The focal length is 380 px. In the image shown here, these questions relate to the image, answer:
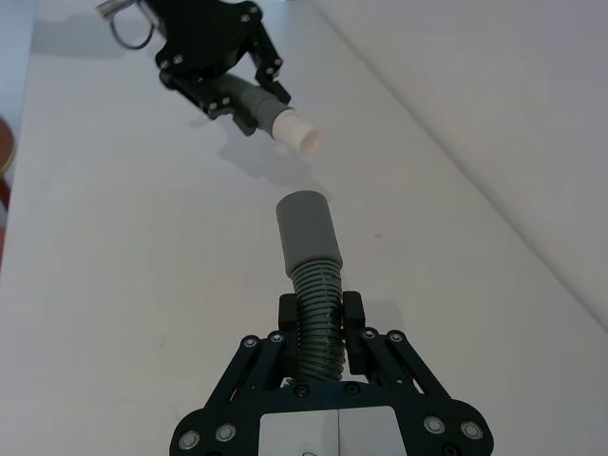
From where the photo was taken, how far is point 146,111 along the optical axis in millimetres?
529

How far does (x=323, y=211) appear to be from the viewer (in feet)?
0.607

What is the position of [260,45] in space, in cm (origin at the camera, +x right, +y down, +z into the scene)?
(-2.7, -12.5, 25.3)

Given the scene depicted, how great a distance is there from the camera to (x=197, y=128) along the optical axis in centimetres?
49.8

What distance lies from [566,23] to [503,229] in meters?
0.186

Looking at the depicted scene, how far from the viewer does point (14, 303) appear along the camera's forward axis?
334 mm

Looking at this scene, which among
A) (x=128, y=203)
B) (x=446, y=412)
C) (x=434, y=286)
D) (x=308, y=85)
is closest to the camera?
(x=446, y=412)

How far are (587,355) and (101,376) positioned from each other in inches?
14.91

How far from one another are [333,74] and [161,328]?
1.474 feet

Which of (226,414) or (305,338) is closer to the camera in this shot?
(226,414)

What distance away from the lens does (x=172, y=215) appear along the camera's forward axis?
1.307 ft

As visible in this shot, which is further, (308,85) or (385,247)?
(308,85)

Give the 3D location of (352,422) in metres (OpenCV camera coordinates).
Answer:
(0.015, 0.054, 0.104)

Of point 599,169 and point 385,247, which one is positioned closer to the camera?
point 599,169

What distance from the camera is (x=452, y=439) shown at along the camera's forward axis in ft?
0.321

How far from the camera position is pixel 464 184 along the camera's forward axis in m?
0.422

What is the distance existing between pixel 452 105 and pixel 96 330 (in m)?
0.428

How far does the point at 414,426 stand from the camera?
102mm

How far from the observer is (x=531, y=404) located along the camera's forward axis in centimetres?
27.0

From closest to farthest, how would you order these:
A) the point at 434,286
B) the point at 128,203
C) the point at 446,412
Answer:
the point at 446,412, the point at 434,286, the point at 128,203

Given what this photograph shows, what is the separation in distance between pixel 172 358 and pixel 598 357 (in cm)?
33.4

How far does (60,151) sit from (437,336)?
1.627ft

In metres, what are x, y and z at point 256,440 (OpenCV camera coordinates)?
(-0.012, 0.058, 0.101)
